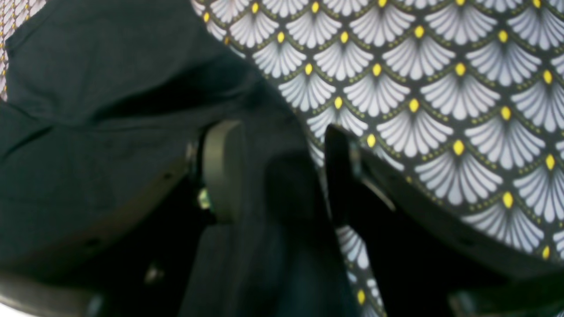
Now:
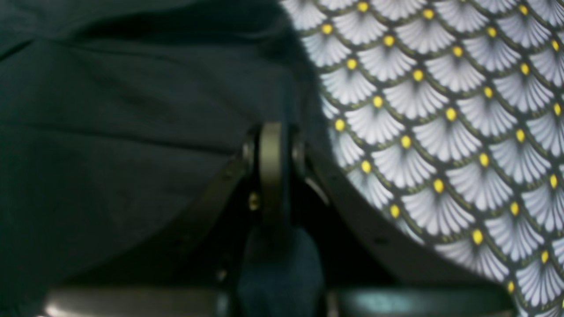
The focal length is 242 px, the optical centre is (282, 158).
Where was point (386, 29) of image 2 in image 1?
[371, 57]
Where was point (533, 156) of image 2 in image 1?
out of view
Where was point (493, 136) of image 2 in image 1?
[522, 166]
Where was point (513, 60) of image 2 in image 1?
[538, 64]
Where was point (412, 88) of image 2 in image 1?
[410, 120]
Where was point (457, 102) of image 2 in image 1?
[469, 129]
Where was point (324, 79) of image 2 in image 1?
[309, 125]
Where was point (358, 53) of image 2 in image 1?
[342, 90]
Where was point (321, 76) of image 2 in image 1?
[306, 122]
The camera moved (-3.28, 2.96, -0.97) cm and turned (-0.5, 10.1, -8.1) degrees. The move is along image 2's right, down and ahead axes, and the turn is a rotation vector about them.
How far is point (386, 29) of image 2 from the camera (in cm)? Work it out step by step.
Same point in image 1: (371, 57)
Lens distortion: small
With the camera's turn undone = (371, 57) rotated by (0.5, -10.1, 8.1) degrees = (338, 70)
Shift in x = 338 - 386 = -48 px
Pixels from centre = 338 - 282 = 56 px
Depth = (focal length × move right - pixels from centre × move ahead) / shift = (242 × (-3.28) - 56 × (-0.97)) / (-48) = (-793.76 - (-54.32)) / (-48) = -739.44 / (-48) = 15.4 cm
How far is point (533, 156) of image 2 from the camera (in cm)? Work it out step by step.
Same point in image 1: out of view, so can't triangulate
Depth by eye ≈ 13.7 cm
